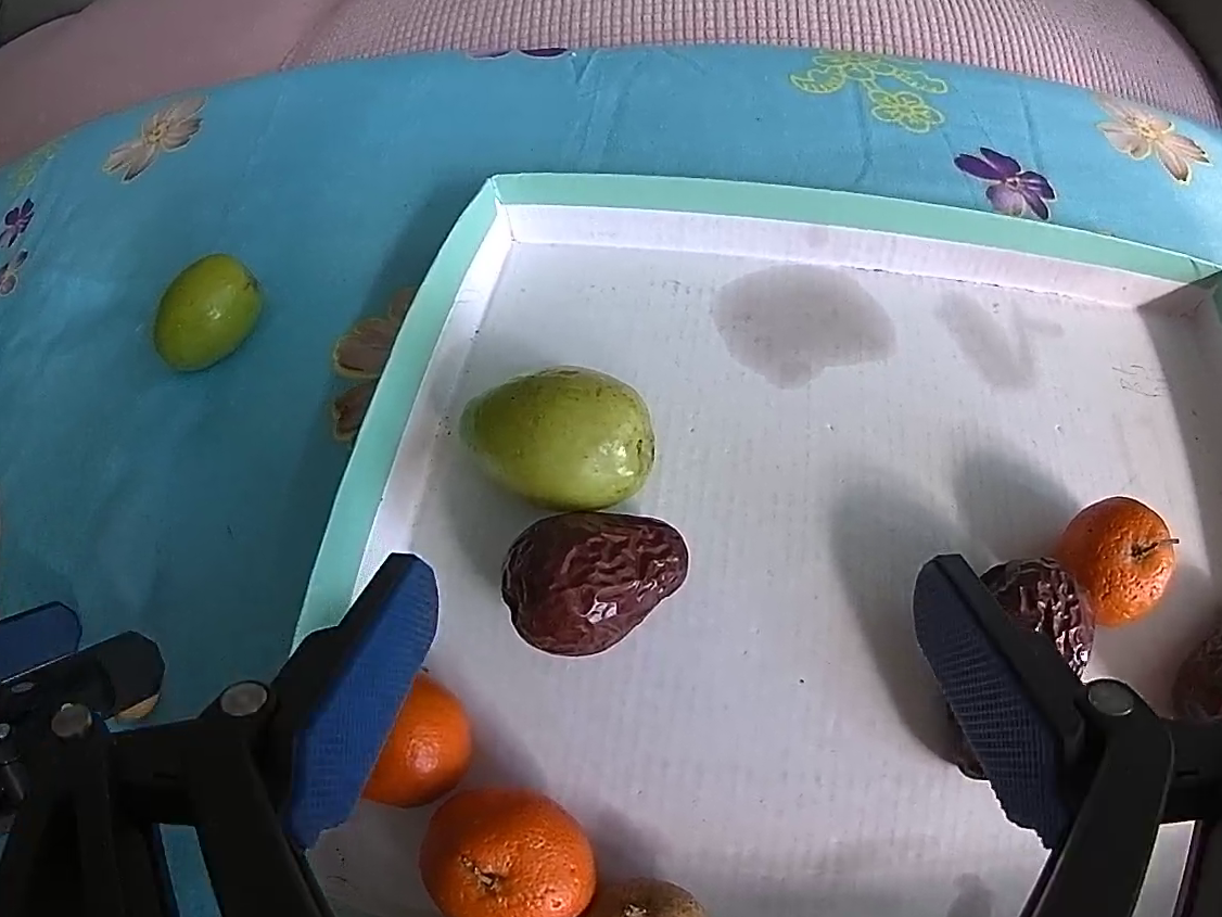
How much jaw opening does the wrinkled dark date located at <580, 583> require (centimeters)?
about 4.2 centimeters
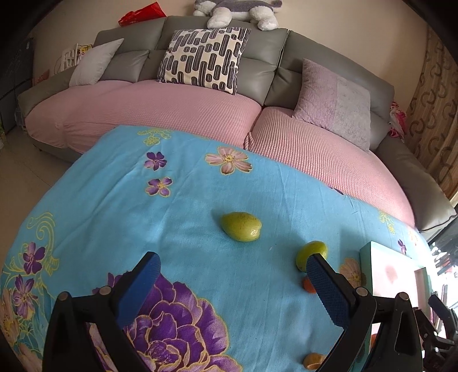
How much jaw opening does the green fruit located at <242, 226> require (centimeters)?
about 5.1 centimeters
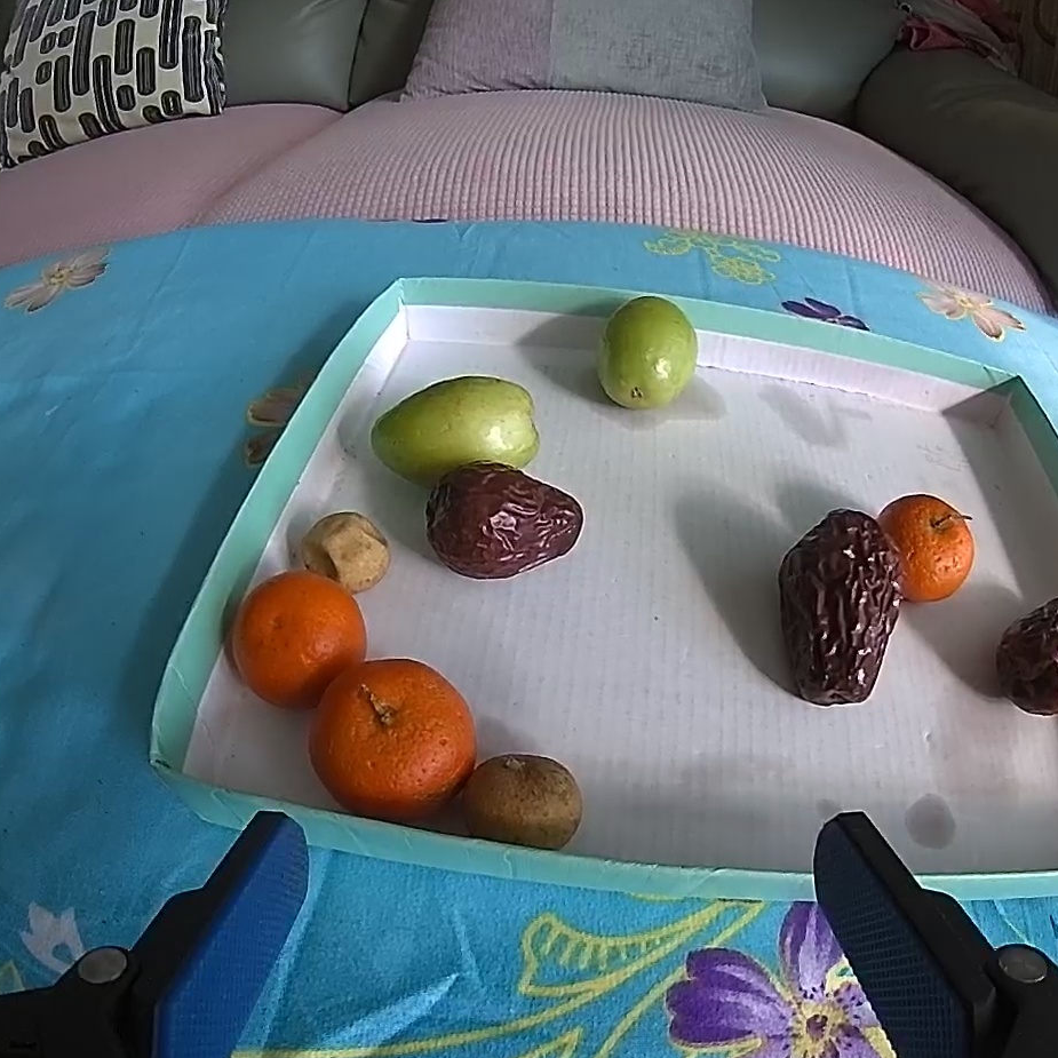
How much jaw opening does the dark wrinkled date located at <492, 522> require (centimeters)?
about 4.5 centimeters
